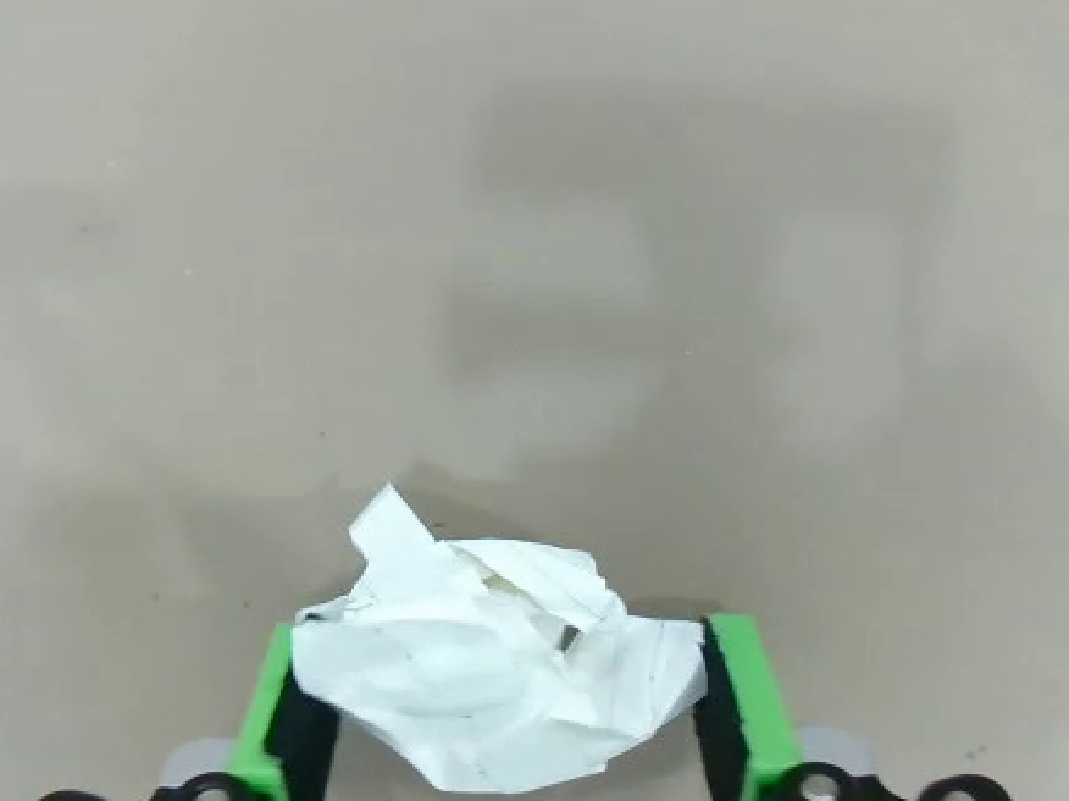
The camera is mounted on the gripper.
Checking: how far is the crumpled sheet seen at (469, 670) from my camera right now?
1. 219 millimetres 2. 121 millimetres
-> 2. 121 millimetres
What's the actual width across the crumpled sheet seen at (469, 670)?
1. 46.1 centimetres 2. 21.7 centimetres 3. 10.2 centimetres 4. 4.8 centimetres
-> 4. 4.8 centimetres
